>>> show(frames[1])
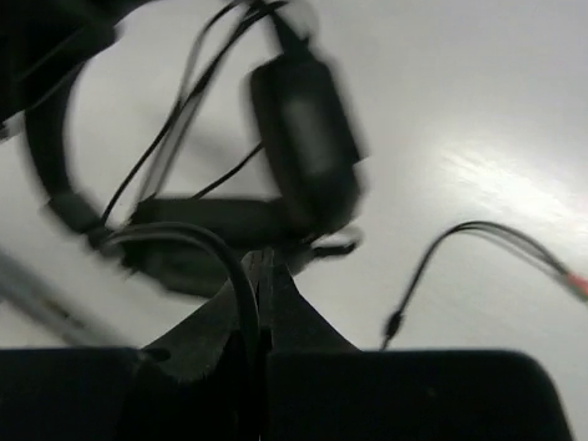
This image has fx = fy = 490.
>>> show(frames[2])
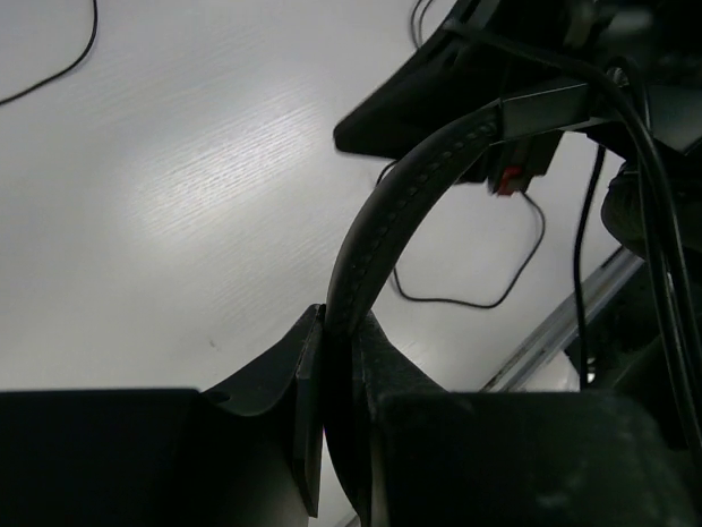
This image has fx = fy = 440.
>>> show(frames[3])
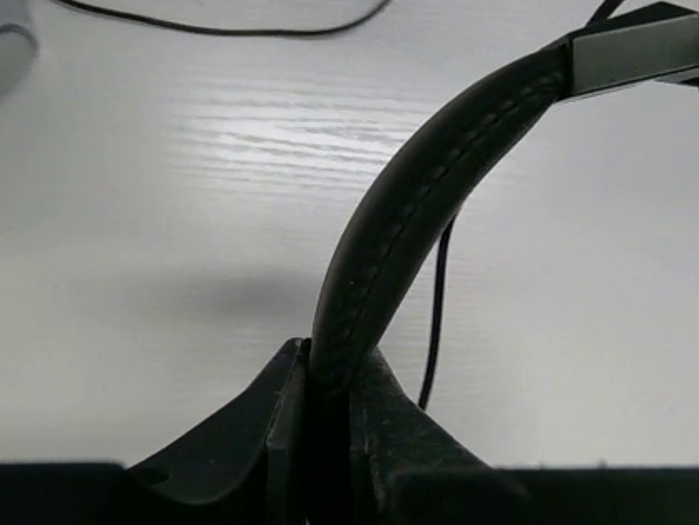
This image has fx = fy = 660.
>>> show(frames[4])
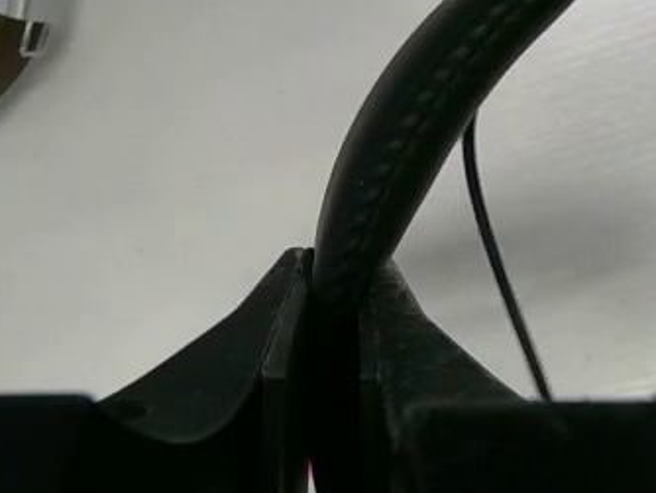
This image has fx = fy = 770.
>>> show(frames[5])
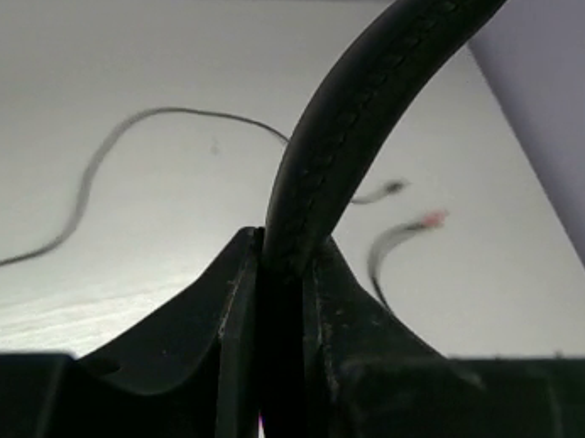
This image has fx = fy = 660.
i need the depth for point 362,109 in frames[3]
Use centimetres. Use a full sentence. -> Point 362,109 in frames[3] sits 32.1 cm from the camera.
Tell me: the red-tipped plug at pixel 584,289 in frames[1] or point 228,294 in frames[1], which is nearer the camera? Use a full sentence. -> Measured from the camera, the closer of the red-tipped plug at pixel 584,289 in frames[1] and point 228,294 in frames[1] is point 228,294 in frames[1].
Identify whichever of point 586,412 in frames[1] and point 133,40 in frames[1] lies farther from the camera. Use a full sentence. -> Given point 586,412 in frames[1] and point 133,40 in frames[1], the farther one from the lens is point 133,40 in frames[1].
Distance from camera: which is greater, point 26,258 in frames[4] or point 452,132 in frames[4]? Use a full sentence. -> Between point 26,258 in frames[4] and point 452,132 in frames[4], the greater distance from the camera belongs to point 26,258 in frames[4].
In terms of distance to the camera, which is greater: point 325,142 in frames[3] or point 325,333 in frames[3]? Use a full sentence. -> Of point 325,142 in frames[3] and point 325,333 in frames[3], the more remote from the camera is point 325,142 in frames[3].
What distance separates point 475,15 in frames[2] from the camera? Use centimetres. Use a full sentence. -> The camera is separated from point 475,15 in frames[2] by 17.6 cm.
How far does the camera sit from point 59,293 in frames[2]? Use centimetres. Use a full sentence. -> From the lens, point 59,293 in frames[2] is about 32.9 cm away.
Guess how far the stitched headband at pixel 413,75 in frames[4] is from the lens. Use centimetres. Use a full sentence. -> The camera depth at the stitched headband at pixel 413,75 in frames[4] is 11.1 cm.
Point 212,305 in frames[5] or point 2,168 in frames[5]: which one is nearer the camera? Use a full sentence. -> Comparing how far point 212,305 in frames[5] and point 2,168 in frames[5] are from the camera, the nearer is point 212,305 in frames[5].
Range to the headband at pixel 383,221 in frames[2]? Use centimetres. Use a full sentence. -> The z-distance from the camera to the headband at pixel 383,221 in frames[2] is 11.0 cm.
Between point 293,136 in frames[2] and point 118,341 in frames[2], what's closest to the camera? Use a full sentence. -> Depth-wise, of point 293,136 in frames[2] and point 118,341 in frames[2], the nearer is point 118,341 in frames[2].
